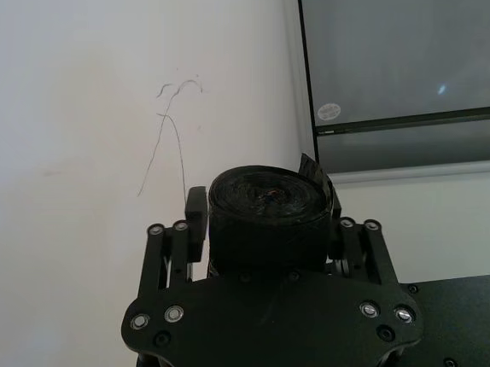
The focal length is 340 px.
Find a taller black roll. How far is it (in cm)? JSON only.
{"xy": [270, 212], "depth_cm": 14.2}
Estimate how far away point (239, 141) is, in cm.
54.1
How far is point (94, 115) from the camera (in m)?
0.259
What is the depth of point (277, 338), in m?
0.107
